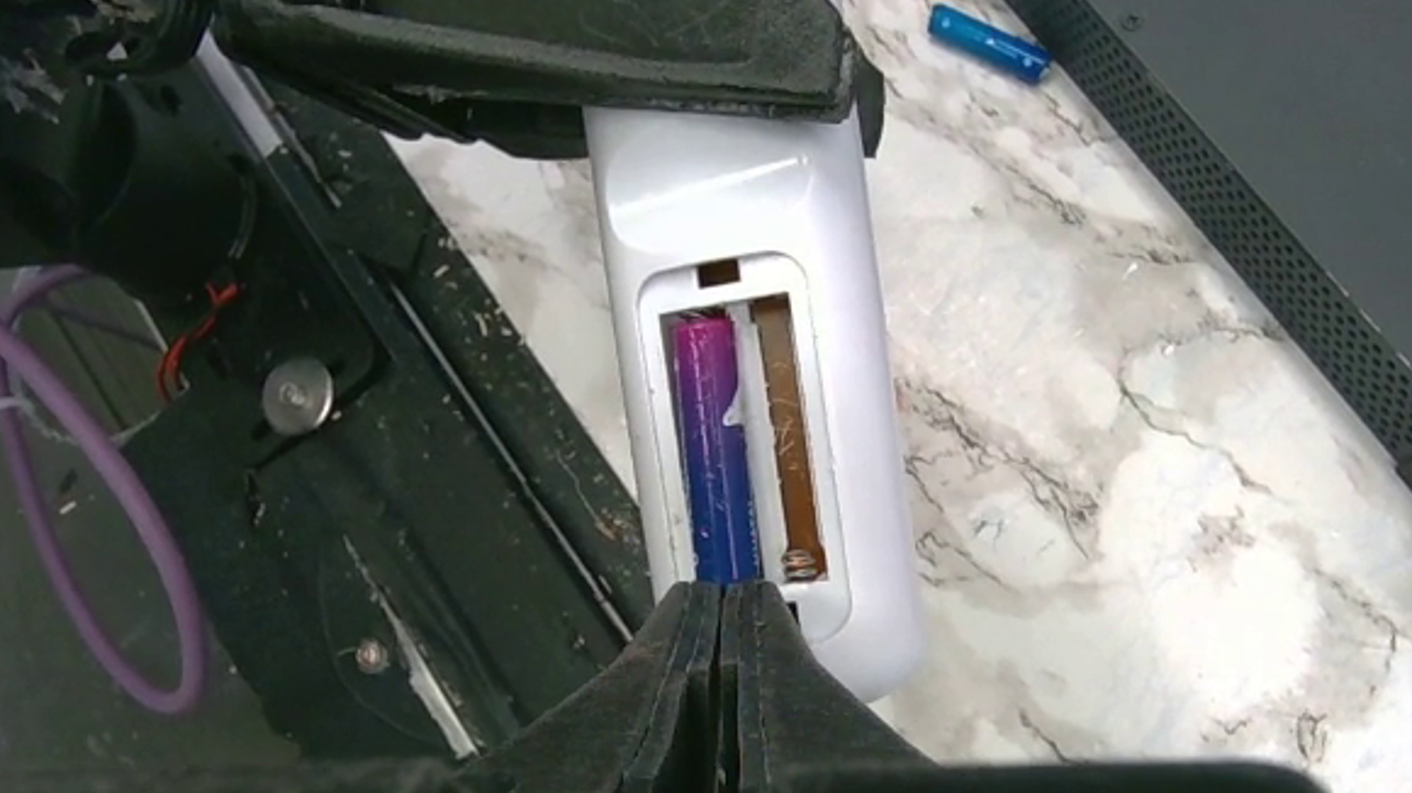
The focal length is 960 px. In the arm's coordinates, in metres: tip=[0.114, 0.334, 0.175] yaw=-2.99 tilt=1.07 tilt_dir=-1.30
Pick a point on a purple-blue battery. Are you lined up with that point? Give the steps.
Purple-blue battery: pixel (721, 509)
Where the gripper would land, going straight down: (853, 634)
Gap right in the picture ≈ 0.000 m
Gap up in the picture ≈ 0.014 m
Picture right, in the arm's axes = (cos(yaw), sin(yaw)) = (cos(-2.99), sin(-2.99)) = (-0.989, -0.151)
Picture up, in the arm's axes = (-sin(yaw), cos(yaw)) = (0.151, -0.989)
Move = gap right · picture right + gap up · picture up = 0.000 · (-0.989, -0.151) + 0.014 · (0.151, -0.989) = (0.002, -0.014) m
Target = tip + move = (0.114, 0.334) + (0.002, -0.014) = (0.116, 0.320) m
Length of the move = √(0.002² + (-0.014)²) = 0.014 m
Lined up (within 0.02 m)? 0.014 < 0.02, so yes
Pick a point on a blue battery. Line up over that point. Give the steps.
Blue battery: pixel (1004, 49)
Where the gripper would land, going straight down: (853, 634)
Gap right in the picture ≈ 0.056 m
Gap up in the picture ≈ 0.188 m
Picture right, in the arm's axes = (cos(yaw), sin(yaw)) = (cos(-2.99), sin(-2.99)) = (-0.989, -0.151)
Picture up, in the arm's axes = (-sin(yaw), cos(yaw)) = (0.151, -0.989)
Move = gap right · picture right + gap up · picture up = 0.056 · (-0.989, -0.151) + 0.188 · (0.151, -0.989) = (-0.027, -0.194) m
Target = tip + move = (0.114, 0.334) + (-0.027, -0.194) = (0.087, 0.140) m
Length of the move = √((-0.027)² + (-0.194)²) = 0.196 m
Lined up before the move (within 0.02 m)? 0.196 ≥ 0.02, so no
